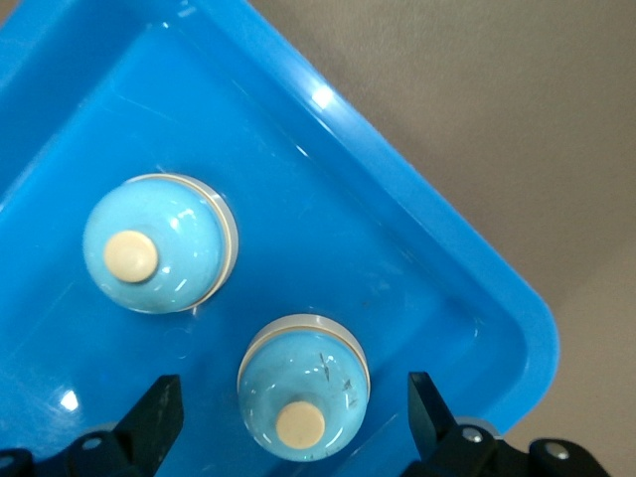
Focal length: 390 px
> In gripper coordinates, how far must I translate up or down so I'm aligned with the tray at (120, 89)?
12.7cm up
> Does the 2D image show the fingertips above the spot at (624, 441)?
yes
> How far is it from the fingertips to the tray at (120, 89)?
15.4cm
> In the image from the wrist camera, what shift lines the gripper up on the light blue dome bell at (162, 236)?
5.1cm left, 6.3cm up
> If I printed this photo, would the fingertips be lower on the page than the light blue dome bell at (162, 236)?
yes
